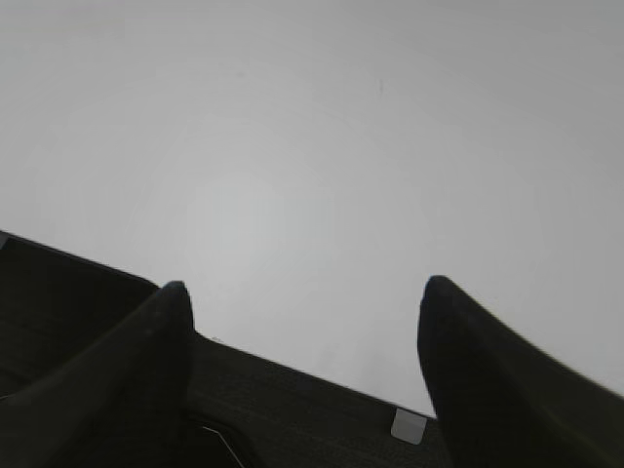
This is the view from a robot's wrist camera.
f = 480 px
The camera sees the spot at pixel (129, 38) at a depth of 41 cm.
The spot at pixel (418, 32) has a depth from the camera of 42 cm.
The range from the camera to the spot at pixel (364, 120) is 38 cm.
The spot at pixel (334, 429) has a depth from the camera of 91 cm.
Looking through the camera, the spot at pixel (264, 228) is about 34 cm away.
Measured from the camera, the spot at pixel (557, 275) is 33 cm away.
